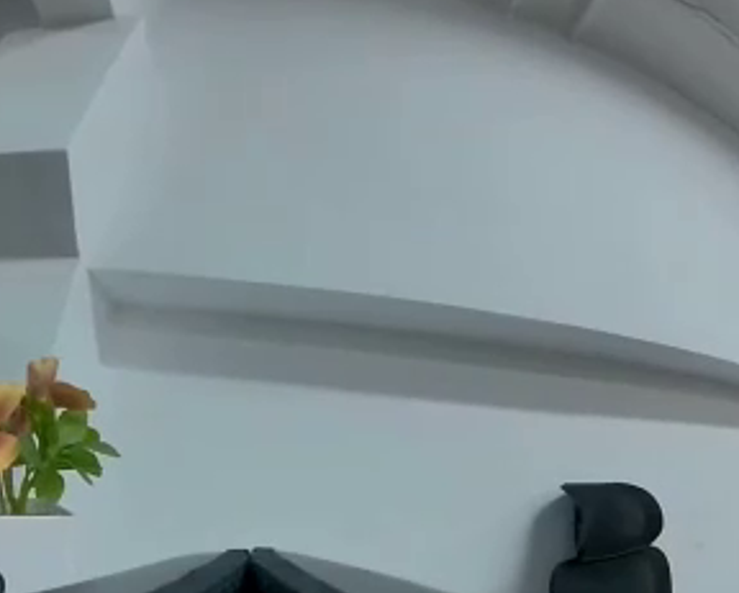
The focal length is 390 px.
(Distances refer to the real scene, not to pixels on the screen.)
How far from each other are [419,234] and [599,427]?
0.70 meters

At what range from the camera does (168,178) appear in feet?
2.52

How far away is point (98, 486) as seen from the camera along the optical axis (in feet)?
1.88

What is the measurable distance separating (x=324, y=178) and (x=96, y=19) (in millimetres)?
739

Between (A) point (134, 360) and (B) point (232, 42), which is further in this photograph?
(B) point (232, 42)

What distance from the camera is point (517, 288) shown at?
34.63 inches

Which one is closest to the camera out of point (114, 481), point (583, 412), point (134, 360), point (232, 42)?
point (114, 481)

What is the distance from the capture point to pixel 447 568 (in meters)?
0.71

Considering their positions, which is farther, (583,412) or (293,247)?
(583,412)

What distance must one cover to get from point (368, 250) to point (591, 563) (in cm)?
79.5

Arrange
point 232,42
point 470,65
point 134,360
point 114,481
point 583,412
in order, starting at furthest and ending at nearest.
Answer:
1. point 470,65
2. point 232,42
3. point 583,412
4. point 134,360
5. point 114,481

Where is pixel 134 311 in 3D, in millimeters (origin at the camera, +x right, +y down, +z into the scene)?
(-518, 22, 759)

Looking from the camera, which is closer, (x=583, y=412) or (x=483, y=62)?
(x=583, y=412)

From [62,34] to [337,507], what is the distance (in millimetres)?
1302

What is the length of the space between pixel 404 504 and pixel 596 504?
16.90 inches

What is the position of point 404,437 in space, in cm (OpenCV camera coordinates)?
(8.3, 29.8, 81.5)

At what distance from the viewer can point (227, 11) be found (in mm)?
1181

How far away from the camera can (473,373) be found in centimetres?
93.7

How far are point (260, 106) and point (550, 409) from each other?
1.05 m

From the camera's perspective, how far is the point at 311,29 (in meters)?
1.21

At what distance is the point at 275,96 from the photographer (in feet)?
3.22

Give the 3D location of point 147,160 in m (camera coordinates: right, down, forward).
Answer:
(-0.483, -0.331, 0.779)

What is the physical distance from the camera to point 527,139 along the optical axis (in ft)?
3.88
